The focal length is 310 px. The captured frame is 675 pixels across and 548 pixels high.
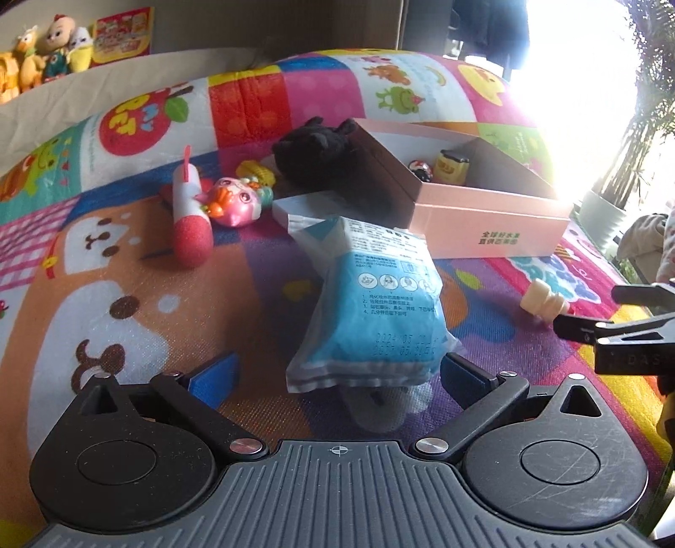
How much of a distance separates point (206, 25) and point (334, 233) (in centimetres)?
116.8

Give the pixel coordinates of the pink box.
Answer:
[485,219]

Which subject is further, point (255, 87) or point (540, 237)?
point (255, 87)

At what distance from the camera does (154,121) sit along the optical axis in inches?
12.54

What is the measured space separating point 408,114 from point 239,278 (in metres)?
0.347

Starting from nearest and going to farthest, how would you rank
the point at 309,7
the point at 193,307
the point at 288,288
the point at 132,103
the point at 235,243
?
the point at 193,307 < the point at 288,288 < the point at 235,243 < the point at 132,103 < the point at 309,7

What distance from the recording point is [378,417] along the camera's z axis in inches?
5.53

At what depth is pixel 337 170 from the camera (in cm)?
30.0

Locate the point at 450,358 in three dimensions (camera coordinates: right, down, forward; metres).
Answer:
(0.047, 0.034, 0.124)

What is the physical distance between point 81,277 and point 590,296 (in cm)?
46.1

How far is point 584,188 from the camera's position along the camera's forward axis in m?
1.315

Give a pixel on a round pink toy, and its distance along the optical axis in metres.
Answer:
[234,200], 0.236 metres

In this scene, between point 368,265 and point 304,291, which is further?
point 304,291

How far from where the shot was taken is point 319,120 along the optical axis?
31.4 cm

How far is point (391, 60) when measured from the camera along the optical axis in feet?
1.416

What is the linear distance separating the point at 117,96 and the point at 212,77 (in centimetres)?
66.9

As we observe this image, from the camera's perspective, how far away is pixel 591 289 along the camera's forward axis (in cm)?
25.7

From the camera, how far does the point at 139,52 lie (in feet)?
2.397

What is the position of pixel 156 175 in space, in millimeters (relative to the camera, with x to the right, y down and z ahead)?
(-223, -126, 327)

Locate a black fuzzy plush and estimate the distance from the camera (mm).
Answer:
[317, 151], 283 mm
